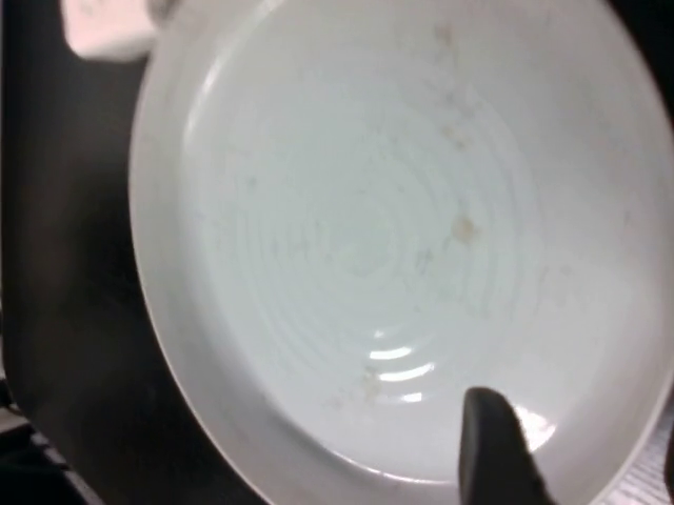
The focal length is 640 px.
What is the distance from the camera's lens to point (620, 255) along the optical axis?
14.1 centimetres

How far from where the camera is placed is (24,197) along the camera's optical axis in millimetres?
333

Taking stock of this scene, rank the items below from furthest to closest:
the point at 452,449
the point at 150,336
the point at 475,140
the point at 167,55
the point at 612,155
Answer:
the point at 150,336 → the point at 167,55 → the point at 452,449 → the point at 475,140 → the point at 612,155

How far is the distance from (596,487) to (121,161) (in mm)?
212

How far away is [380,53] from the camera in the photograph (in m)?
0.173

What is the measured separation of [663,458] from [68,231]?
0.266 m

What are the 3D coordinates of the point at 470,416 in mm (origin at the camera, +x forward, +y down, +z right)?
(103, 24, 22)

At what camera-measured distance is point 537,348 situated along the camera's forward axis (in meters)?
0.158

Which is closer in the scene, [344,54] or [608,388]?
[608,388]

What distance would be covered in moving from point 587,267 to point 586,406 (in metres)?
0.034

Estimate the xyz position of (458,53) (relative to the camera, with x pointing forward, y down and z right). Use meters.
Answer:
(0.159, -0.053, 0.031)

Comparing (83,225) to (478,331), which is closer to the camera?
(478,331)

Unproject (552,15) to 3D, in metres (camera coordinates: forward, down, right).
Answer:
(0.142, -0.056, 0.048)

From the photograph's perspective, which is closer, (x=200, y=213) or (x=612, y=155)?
(x=612, y=155)

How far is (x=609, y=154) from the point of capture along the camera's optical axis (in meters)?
0.139

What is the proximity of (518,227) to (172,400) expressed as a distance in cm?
18.4

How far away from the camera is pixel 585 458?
15.4 centimetres

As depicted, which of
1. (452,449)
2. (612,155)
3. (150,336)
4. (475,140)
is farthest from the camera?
(150,336)

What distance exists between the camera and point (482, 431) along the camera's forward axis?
0.319ft

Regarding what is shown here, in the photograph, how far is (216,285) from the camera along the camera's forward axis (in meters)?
0.236

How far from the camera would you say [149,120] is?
8.74 inches

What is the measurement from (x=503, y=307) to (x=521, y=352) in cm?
1.2
